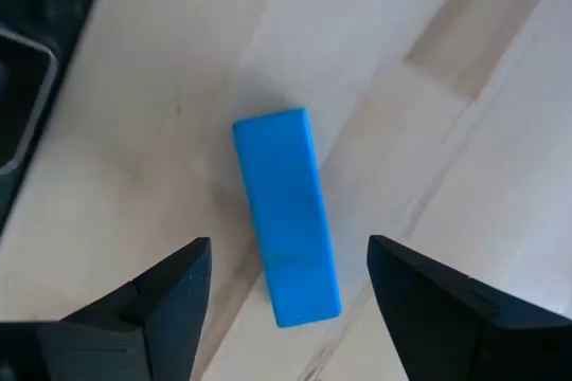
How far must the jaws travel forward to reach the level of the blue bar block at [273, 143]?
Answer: 13 mm
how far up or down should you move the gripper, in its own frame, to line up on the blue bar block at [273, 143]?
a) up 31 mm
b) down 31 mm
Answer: a
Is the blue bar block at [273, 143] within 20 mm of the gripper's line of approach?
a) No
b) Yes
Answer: a
